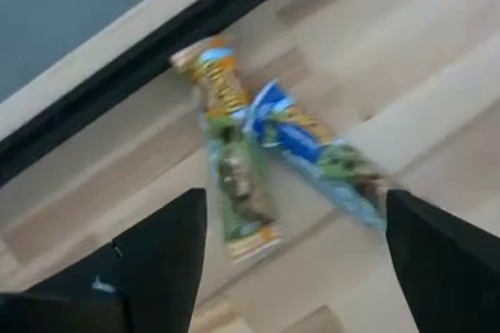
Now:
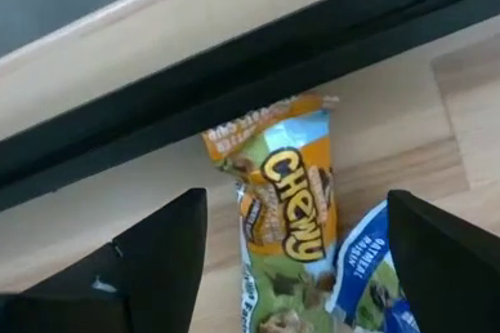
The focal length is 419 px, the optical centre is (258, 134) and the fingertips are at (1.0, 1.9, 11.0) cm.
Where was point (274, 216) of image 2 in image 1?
[211, 91]
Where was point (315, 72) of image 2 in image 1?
[217, 23]
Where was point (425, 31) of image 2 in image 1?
out of view
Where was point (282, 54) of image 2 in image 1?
[201, 18]
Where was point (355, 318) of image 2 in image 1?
[263, 137]
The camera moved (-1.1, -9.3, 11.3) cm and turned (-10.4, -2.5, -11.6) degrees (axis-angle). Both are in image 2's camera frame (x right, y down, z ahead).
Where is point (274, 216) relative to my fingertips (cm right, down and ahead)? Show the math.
Same point in image 1: (211, 91)
Lens distortion: small
With the camera's turn undone = (211, 91) rotated by (10.4, 2.5, 11.6) degrees = (246, 5)
Shift in y = 5 - 216 = -211 px
Pixels from centre = 5 - 134 = -129 px
Depth = (focal length * move down - pixels from centre * move ahead) / shift = (419 * (-9.3) - (-129) * 11.3) / (-211) = (-3896.7 - (-1457.7)) / (-211) = -2439 / (-211) = 11.6 cm
Right of the camera = (x - centre x) * depth / focal length = (274 - 258) * 11.6 / 419 = 0.4 cm
Down from the camera = (y - centre y) * depth / focal length = (216 - 134) * 11.6 / 419 = 2.3 cm
From the fingertips = (right, down, depth) - fingertips = (0.4, 2.3, 11.6) - (1.0, 1.9, 11.0) = (-0.6, 0.4, 0.6) cm
If I closed now, would that point be between the fingertips? yes
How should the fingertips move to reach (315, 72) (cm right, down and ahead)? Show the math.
Same point in image 1: (217, 23)
Lens distortion: small
With the camera's turn undone = (217, 23) rotated by (10.4, 2.5, 11.6) degrees = (266, -67)
Shift in y = -67 - 72 = -139 px
Pixels from centre = -67 - 134 = -201 px
Depth = (focal length * move down - pixels from centre * move ahead) / shift = (419 * (-9.3) - (-201) * 11.3) / (-139) = (-3896.7 - (-2271.3)) / (-139) = -1625.4 / (-139) = 11.7 cm
Right of the camera = (x - centre x) * depth / focal length = (315 - 258) * 11.7 / 419 = 1.6 cm
Down from the camera = (y - centre y) * depth / focal length = (72 - 134) * 11.7 / 419 = -1.7 cm
From the fingertips = (right, down, depth) - fingertips = (1.6, -1.7, 11.7) - (1.0, 1.9, 11.0) = (0.6, -3.6, 0.7) cm
If I closed now, would that point be between the fingertips? no
